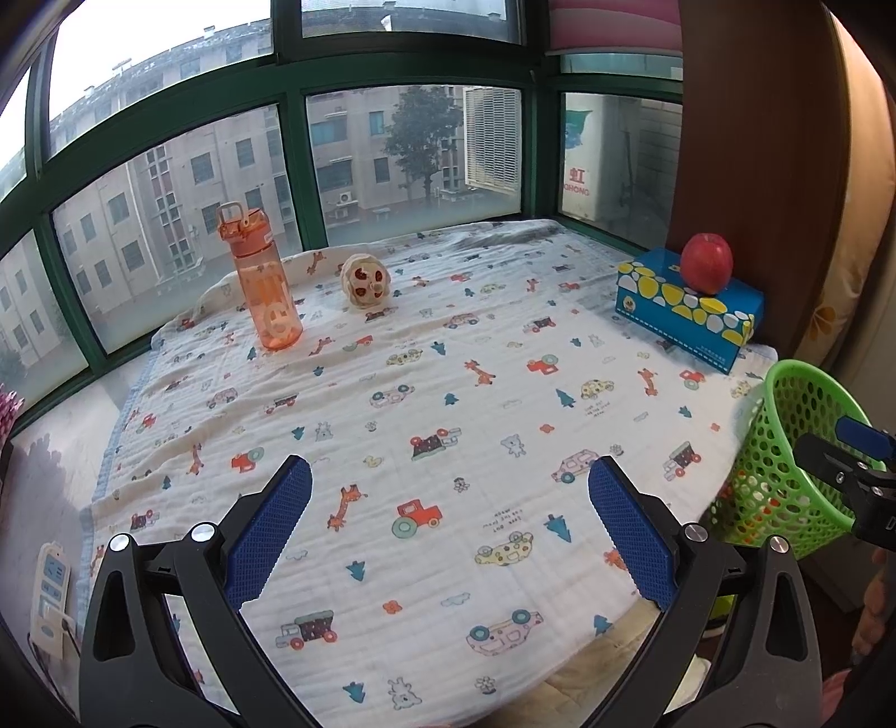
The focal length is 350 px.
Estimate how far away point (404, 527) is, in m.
0.271
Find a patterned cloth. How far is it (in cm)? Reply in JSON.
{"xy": [448, 392], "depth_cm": 40.1}
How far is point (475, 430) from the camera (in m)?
0.353
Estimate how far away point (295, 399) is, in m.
0.399
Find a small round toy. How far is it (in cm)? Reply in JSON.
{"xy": [367, 280], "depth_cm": 52.9}
